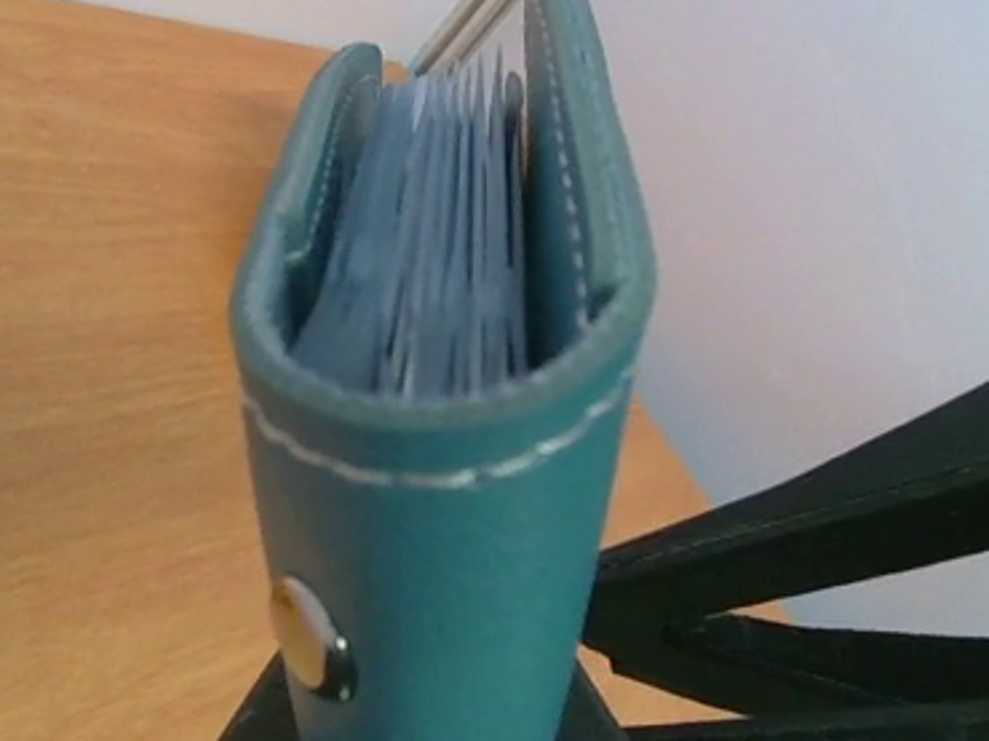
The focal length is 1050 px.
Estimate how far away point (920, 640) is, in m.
0.145
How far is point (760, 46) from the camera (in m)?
0.782
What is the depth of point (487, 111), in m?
0.073
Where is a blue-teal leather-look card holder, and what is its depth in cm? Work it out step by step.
Position in the image: (431, 525)
Endpoints: (252, 458), (623, 408)
Apparent size = √((623 − 252)² + (458 − 408)²) = 374 px
True size ≈ 1.8 cm
Depth = focal length × true size ÷ apparent size = 1050 × 1.8 ÷ 374 = 5.1 cm
